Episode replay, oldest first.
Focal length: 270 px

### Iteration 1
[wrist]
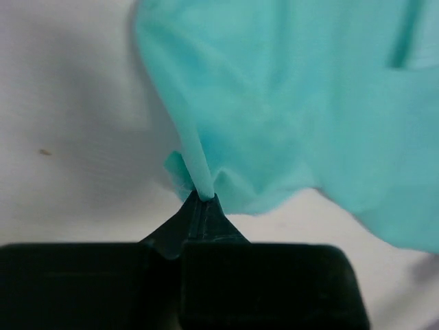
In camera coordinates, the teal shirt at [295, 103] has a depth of 186 millimeters.
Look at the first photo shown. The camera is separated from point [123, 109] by 159 millimeters.

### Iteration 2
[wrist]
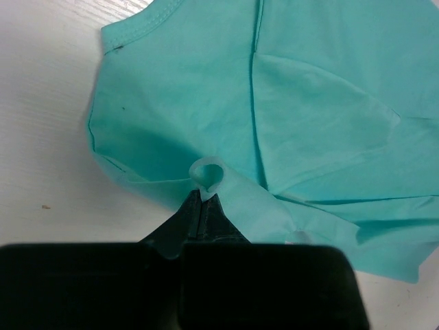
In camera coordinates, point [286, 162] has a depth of 283 millimeters.

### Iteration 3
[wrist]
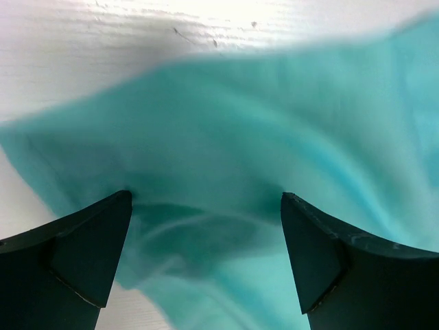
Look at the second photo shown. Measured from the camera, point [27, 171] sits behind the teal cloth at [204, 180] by 43 millimeters.
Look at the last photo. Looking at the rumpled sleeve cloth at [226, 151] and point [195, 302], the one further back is point [195, 302].
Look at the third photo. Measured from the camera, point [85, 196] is 145 millimeters away.
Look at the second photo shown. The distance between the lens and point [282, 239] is 313 millimeters.
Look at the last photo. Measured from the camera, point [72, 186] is 142 millimeters away.
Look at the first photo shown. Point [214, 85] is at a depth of 164 millimeters.
